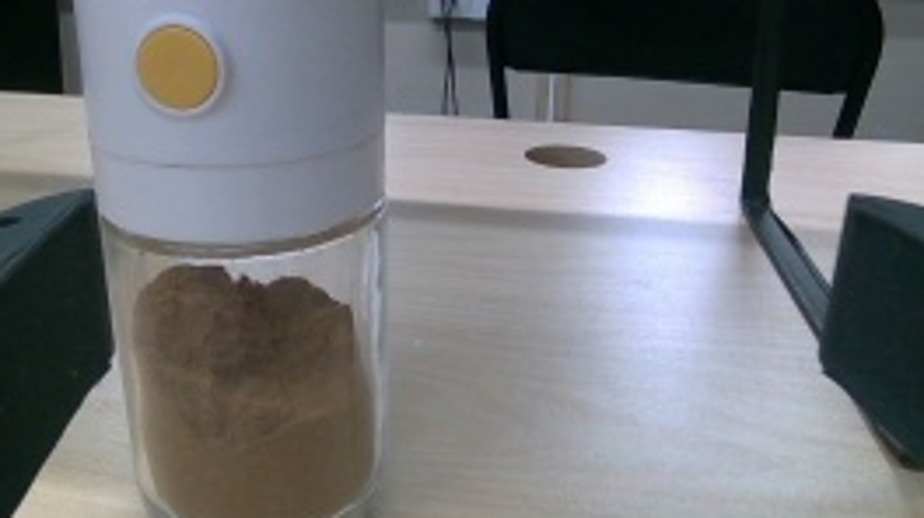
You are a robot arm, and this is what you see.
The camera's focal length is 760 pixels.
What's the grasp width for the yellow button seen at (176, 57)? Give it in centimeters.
1.4 cm
